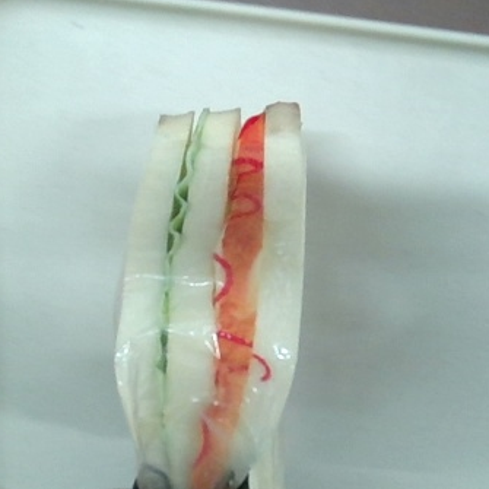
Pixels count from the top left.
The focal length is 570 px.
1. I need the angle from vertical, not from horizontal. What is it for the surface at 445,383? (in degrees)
89 deg
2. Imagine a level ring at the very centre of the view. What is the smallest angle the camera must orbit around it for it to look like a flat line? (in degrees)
75 deg
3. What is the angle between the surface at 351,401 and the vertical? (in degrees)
90 deg
